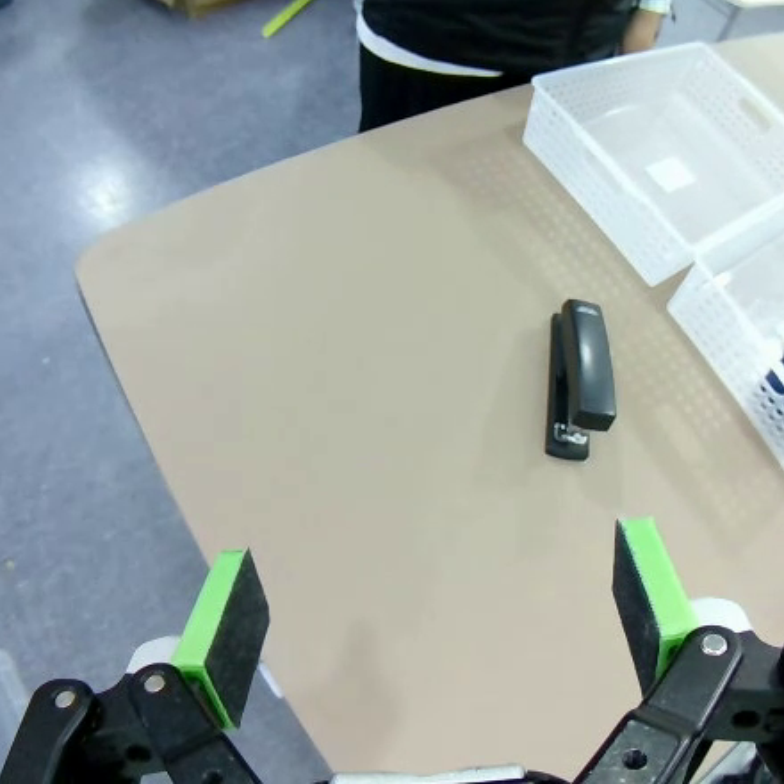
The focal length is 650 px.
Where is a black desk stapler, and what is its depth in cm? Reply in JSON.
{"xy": [581, 387], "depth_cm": 42.1}
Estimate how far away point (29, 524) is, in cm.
119.9
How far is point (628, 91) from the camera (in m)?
0.62
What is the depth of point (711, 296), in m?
0.47
